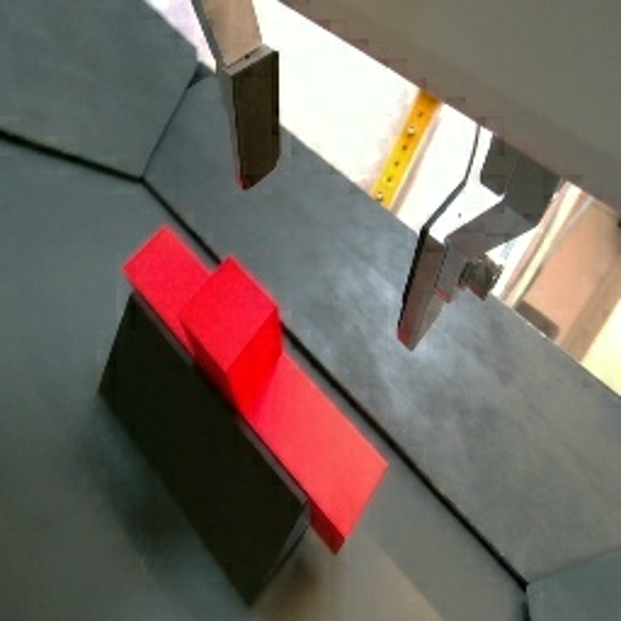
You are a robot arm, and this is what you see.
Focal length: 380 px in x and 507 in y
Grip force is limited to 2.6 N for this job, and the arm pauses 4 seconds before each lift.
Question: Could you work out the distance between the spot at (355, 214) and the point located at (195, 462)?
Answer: roughly 368mm

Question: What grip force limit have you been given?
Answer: The grip force limit is 2.6 N.

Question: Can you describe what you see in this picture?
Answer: A red piece with a raised block on it rests against a black slab on a dark grey surface, with two gripper fingers above and a bright background beyond.

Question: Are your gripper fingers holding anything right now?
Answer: No, they're empty.

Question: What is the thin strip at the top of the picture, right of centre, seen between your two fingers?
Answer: A yellow strip with holes in it

